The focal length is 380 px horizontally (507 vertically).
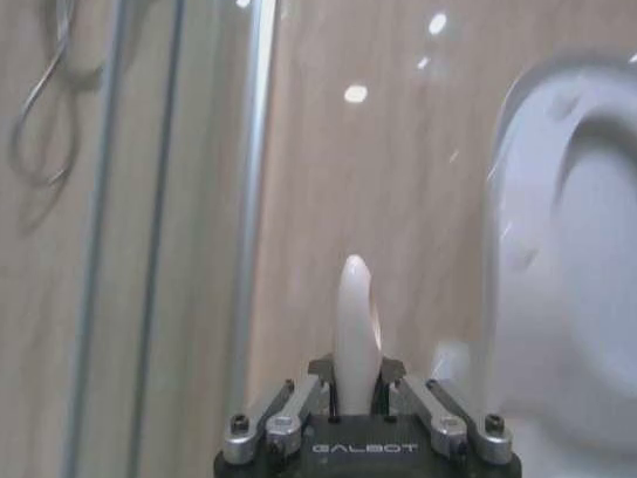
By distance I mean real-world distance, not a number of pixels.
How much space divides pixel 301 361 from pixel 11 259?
0.691m

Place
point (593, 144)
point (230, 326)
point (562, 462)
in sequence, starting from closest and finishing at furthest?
point (562, 462)
point (593, 144)
point (230, 326)

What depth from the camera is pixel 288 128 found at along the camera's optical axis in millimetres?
885

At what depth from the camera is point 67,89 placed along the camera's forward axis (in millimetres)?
928

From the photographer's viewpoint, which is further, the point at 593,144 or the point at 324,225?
the point at 324,225

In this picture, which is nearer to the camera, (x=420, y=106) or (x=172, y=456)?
(x=172, y=456)

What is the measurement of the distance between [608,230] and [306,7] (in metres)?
0.720

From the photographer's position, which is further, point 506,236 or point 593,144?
point 593,144

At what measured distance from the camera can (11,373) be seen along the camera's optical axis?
0.875 metres

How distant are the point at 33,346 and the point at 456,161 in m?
1.001

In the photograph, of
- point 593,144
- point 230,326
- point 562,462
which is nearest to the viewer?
point 562,462

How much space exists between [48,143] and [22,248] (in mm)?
191

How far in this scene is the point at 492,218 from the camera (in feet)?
1.673

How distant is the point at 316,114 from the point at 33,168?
66.6cm

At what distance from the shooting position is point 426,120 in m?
0.860

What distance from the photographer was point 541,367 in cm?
45.7

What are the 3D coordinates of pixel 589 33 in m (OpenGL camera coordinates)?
(0.631, 0.360, -0.850)

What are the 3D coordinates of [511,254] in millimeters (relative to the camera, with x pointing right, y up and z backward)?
(254, -16, -487)

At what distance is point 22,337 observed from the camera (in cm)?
88.0

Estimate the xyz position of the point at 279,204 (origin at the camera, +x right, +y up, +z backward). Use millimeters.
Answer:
(-90, 58, -863)

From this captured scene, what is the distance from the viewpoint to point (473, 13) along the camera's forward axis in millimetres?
876

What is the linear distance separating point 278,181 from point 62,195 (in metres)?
0.499

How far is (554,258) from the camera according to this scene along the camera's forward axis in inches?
18.83
